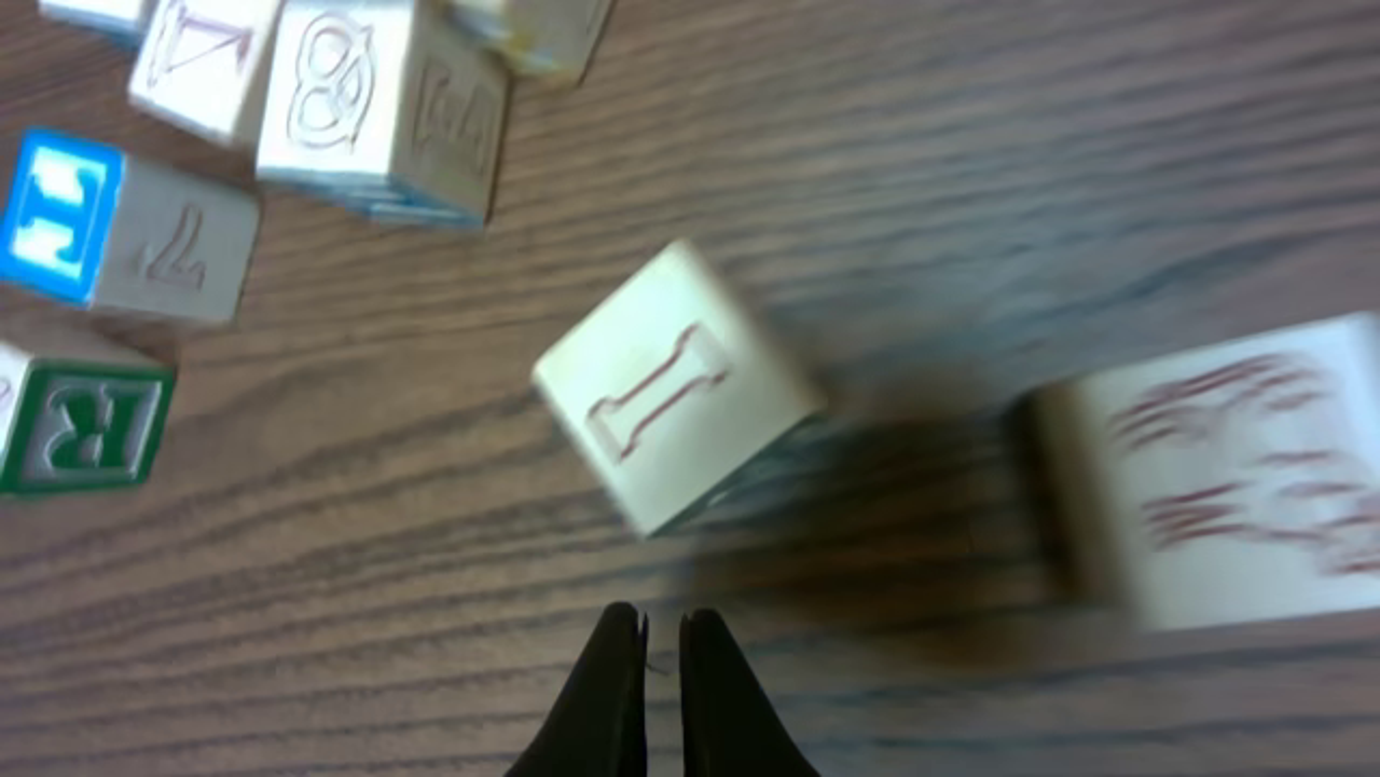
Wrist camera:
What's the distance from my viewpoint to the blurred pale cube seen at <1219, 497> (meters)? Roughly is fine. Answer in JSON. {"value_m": 0.08}
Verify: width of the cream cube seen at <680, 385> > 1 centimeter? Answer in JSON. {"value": true}
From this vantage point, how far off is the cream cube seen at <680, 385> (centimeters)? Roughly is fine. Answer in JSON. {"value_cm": 10}
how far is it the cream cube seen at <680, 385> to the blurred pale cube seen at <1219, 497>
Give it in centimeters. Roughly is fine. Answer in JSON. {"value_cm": 6}
